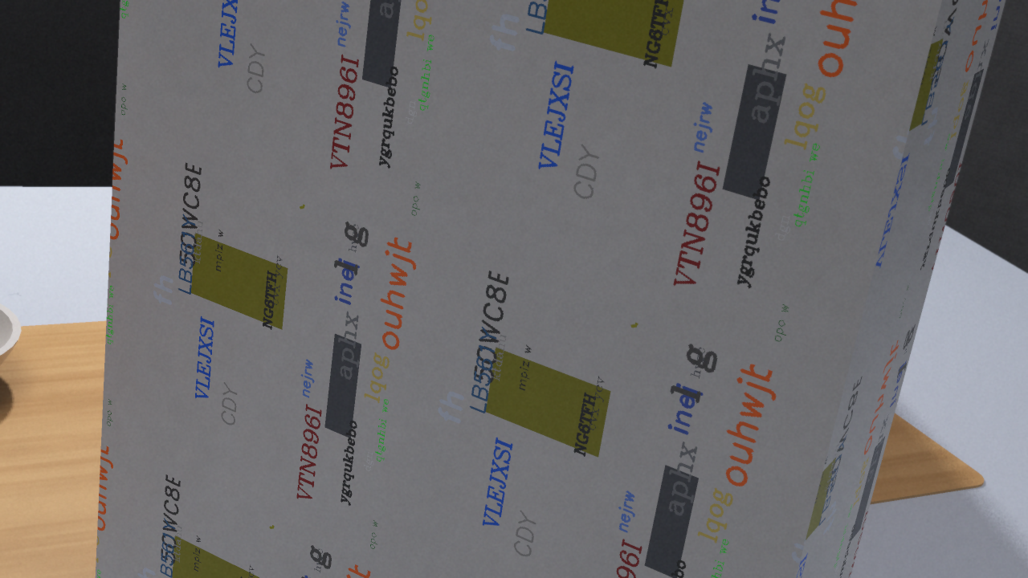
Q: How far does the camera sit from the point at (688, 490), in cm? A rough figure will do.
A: 31 centimetres
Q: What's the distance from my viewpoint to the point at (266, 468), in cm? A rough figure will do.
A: 37 centimetres
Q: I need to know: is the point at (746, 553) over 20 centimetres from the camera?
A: yes
